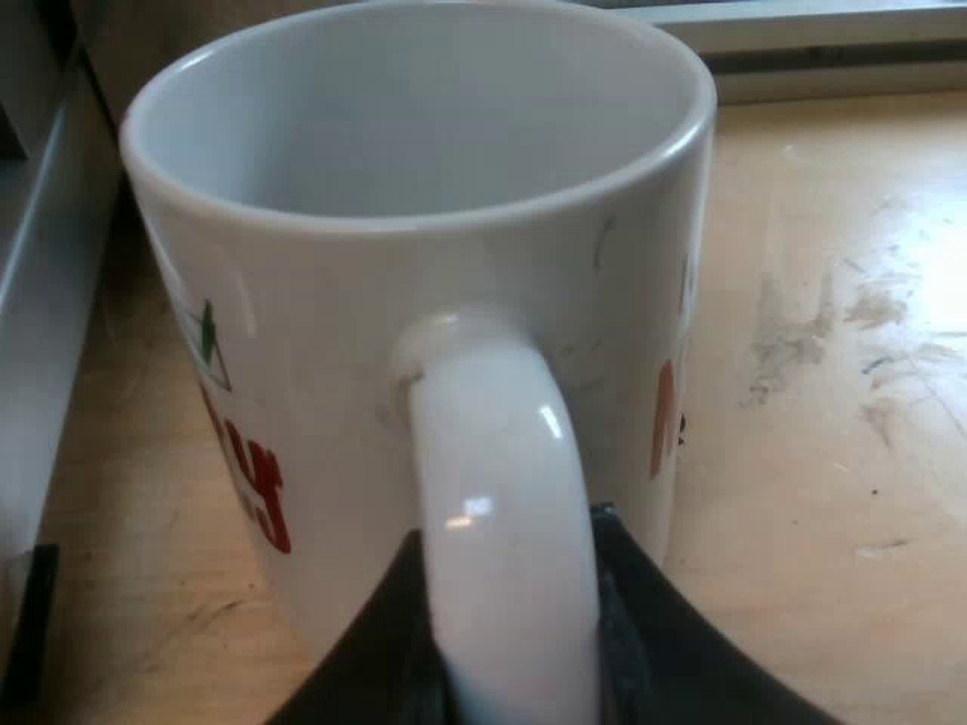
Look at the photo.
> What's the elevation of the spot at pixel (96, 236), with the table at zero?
Its height is 1.2 inches.
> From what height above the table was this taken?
The camera is at 6.7 inches.
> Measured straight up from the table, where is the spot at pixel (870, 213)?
It's 0.0 inches up.
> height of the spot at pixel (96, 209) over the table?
It's 1.3 inches up.
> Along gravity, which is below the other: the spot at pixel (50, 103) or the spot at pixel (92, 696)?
The spot at pixel (92, 696) is lower.
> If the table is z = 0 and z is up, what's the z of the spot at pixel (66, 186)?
It's 1.8 inches up.
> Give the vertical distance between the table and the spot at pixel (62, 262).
Its height is 1.6 inches.
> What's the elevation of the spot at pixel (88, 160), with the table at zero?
It's 1.6 inches up.
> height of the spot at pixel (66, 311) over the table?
Its height is 1.3 inches.
